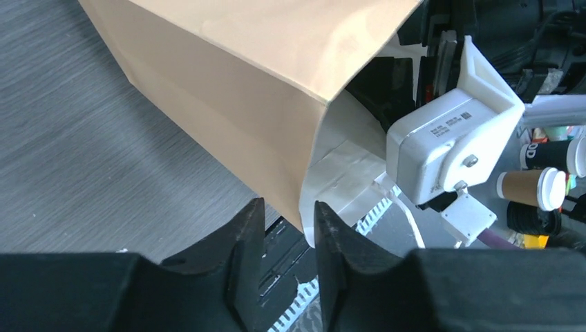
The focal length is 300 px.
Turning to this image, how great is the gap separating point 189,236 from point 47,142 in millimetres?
165

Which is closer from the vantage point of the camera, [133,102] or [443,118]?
[443,118]

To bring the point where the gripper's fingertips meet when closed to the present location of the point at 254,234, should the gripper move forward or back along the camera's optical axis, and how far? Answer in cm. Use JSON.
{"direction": "back", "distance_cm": 4.6}

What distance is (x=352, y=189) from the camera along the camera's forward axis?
8.25 inches

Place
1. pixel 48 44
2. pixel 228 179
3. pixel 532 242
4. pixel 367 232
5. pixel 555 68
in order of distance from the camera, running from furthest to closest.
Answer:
pixel 532 242 → pixel 367 232 → pixel 228 179 → pixel 48 44 → pixel 555 68

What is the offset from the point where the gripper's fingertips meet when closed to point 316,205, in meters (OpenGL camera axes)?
(0.012, 0.002, 0.022)

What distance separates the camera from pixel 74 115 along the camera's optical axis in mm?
283

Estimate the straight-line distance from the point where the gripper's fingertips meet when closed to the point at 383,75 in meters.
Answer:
0.150

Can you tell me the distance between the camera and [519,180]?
65.0 cm

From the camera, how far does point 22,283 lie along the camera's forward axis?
0.105 feet

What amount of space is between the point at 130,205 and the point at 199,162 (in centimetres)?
8.4

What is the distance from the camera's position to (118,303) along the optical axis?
1.20 inches

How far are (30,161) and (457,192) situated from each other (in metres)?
0.343

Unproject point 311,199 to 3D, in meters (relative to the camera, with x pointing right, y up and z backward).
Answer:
(0.013, -0.022, -0.205)

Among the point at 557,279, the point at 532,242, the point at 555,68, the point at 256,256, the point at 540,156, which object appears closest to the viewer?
the point at 557,279

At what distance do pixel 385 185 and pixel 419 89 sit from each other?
2.66 inches

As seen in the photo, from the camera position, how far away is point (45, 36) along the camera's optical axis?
27.0cm

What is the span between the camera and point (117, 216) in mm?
306

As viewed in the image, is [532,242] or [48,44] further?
[532,242]

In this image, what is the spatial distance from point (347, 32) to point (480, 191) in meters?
0.684

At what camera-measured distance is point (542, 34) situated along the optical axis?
0.151m

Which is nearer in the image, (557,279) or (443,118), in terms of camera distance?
(557,279)

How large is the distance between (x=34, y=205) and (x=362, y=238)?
0.314 meters

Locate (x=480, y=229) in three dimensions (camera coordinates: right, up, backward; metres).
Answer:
(0.089, -0.029, -0.140)

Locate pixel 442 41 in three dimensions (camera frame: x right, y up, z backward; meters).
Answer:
(0.074, 0.062, -0.146)

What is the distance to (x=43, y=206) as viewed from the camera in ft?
0.900

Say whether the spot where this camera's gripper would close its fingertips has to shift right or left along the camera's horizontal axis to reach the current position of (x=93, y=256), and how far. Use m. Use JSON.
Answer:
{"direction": "left", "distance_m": 0.020}
